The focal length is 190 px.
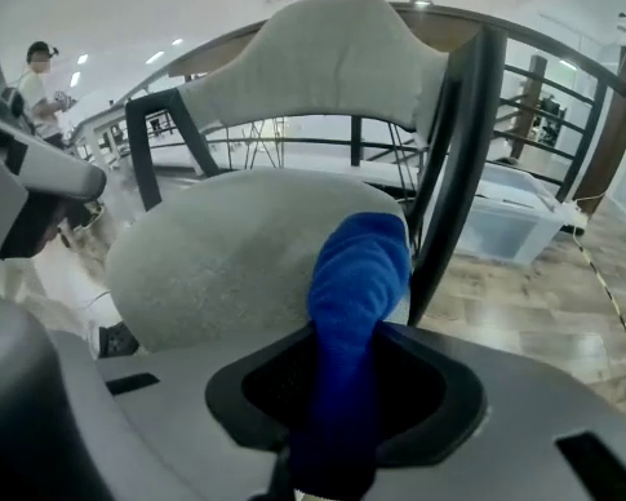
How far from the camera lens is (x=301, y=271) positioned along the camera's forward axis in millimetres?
170

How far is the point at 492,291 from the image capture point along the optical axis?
1.733ft

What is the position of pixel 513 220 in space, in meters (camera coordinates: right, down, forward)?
(0.705, -0.089, 0.471)

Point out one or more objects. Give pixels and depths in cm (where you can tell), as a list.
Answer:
- blue cloth [355, 297]: 9.9 cm
- seat [229, 252]: 19.9 cm
- clear bin [514, 220]

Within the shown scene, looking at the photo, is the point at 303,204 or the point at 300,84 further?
the point at 300,84

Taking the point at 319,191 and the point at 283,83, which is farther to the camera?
the point at 283,83

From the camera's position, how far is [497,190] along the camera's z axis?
73.4 cm

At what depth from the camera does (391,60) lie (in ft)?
0.67

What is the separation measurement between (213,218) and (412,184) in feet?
3.28

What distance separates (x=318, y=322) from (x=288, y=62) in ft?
1.54

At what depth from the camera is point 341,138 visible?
1.08 metres

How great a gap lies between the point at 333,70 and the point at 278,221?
324 millimetres

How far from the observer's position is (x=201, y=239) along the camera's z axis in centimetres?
21.9

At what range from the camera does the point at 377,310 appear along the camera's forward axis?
0.323ft

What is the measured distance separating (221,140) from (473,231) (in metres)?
1.87

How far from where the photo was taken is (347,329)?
0.09 meters

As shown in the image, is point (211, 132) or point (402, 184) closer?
point (211, 132)

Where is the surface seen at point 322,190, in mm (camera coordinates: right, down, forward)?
(12, -87, 275)
